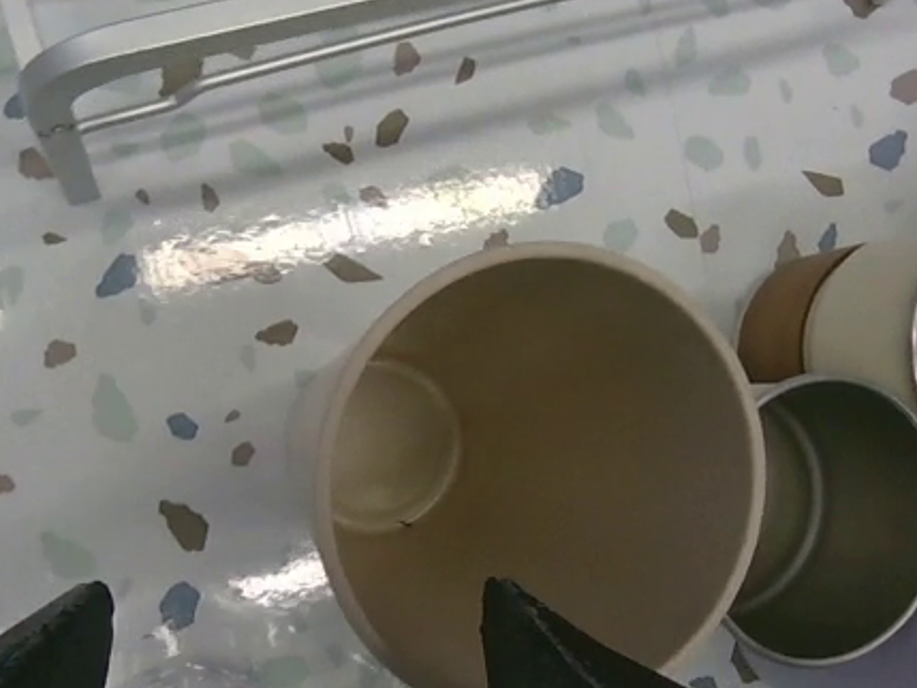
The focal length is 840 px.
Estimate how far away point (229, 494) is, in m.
0.264
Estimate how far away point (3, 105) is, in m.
0.242
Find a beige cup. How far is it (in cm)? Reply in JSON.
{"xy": [541, 424], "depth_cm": 22.0}
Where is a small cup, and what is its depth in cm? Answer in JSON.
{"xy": [856, 509], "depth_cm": 24.7}
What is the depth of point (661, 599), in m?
0.167
